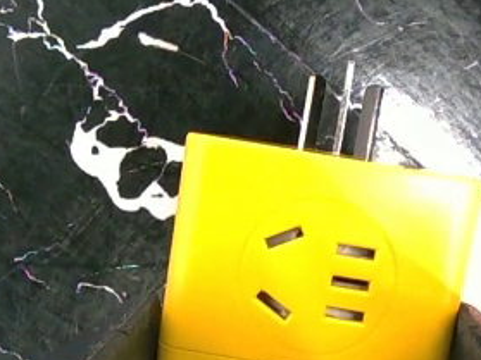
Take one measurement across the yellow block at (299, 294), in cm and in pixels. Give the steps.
Physical size ~ 5.6 cm
Endpoints: (170, 273), (452, 320)
Apparent size = sqrt((452 - 170)**2 + (320 - 273)**2) = 286 px
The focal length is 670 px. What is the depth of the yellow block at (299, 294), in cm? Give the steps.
Depth = focal length * physical size / apparent size = 670 * 5.6 / 286 = 13.1 cm
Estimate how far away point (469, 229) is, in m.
0.129
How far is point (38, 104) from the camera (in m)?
0.186
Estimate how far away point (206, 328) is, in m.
0.131
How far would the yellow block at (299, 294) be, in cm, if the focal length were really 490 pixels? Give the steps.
Depth = focal length * physical size / apparent size = 490 * 5.6 / 286 = 9.6 cm
